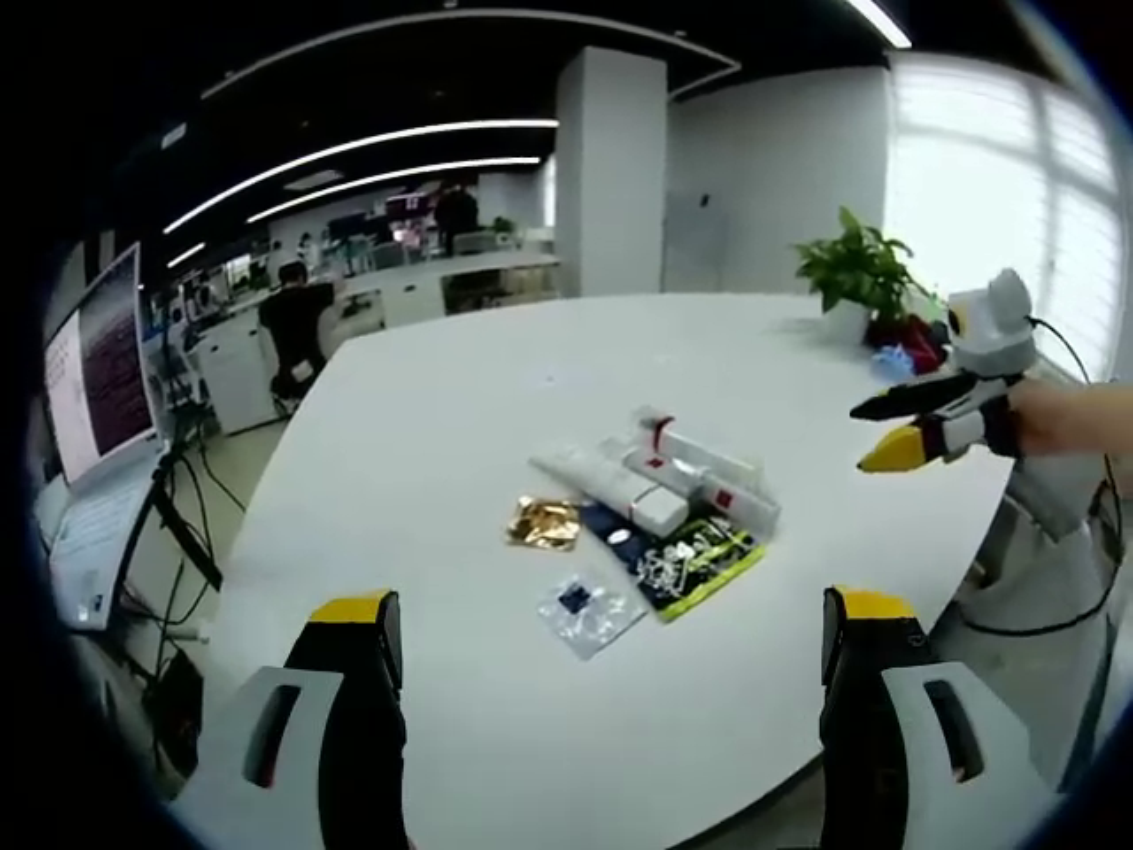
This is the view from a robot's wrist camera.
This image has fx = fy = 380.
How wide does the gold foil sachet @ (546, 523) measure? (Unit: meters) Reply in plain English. The real width of the gold foil sachet @ (546, 523) is roughly 0.065 meters.
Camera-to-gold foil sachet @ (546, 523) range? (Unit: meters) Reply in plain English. The gold foil sachet @ (546, 523) sits 0.339 meters from the camera.
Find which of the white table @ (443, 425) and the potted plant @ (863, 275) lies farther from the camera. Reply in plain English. Of the white table @ (443, 425) and the potted plant @ (863, 275), the one sitting further away is the potted plant.
